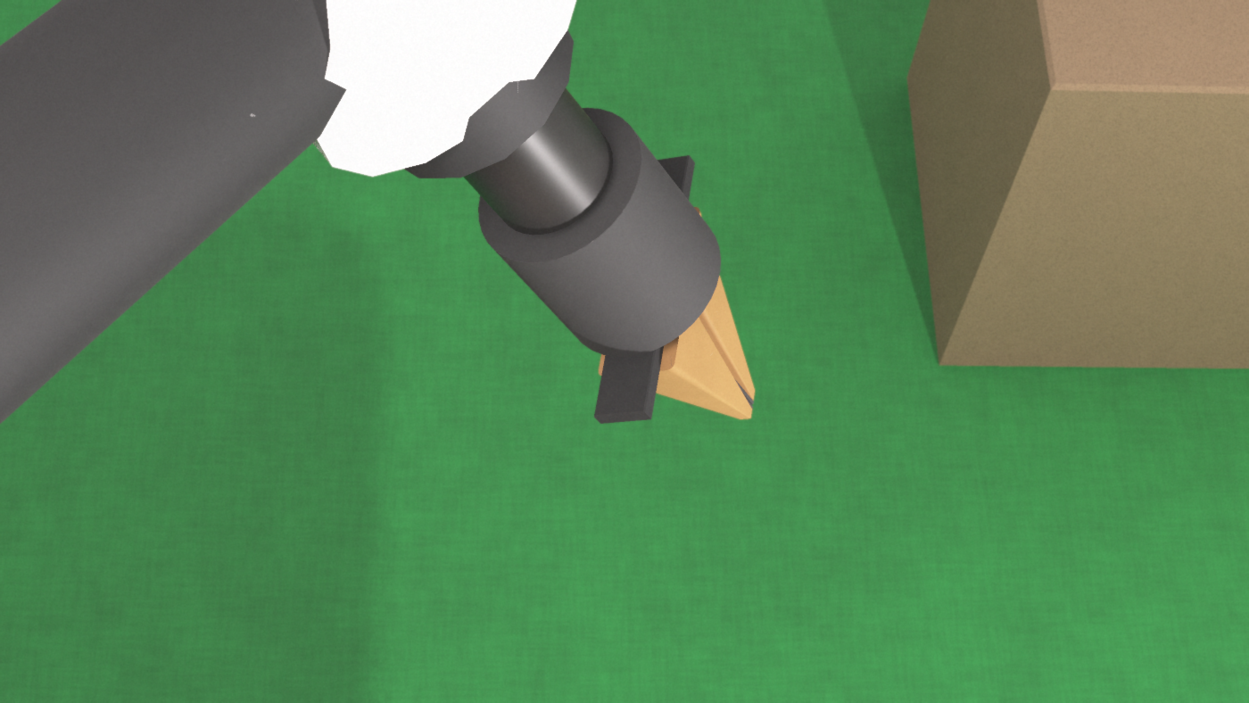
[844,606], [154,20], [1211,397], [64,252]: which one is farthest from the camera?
[1211,397]

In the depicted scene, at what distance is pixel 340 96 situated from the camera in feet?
1.810

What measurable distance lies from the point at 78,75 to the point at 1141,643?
5.498ft

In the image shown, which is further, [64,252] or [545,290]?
[545,290]

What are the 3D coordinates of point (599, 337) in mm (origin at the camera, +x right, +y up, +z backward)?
(-9, 5, -710)

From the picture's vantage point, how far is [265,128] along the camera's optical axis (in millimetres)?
527

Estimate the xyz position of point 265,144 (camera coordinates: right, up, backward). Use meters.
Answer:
(-0.091, 0.052, -0.529)

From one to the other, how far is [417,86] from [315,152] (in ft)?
5.510

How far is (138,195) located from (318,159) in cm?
174.8

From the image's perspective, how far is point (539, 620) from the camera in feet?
6.500

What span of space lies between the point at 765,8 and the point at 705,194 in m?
0.265

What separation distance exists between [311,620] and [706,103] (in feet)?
2.377

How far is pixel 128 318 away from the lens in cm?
211.2

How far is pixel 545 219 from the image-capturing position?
0.666 metres

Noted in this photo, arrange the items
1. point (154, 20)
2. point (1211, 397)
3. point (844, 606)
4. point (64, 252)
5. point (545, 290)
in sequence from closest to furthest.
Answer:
1. point (64, 252)
2. point (154, 20)
3. point (545, 290)
4. point (844, 606)
5. point (1211, 397)

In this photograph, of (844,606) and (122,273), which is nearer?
(122,273)

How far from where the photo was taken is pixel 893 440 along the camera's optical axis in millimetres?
2101

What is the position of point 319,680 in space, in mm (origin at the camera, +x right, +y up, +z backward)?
(-282, -304, -1938)

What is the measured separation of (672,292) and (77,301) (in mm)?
256

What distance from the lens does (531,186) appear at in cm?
65.2

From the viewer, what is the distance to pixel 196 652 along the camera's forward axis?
1.943 metres

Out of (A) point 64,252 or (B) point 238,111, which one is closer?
(A) point 64,252

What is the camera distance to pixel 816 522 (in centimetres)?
205.1
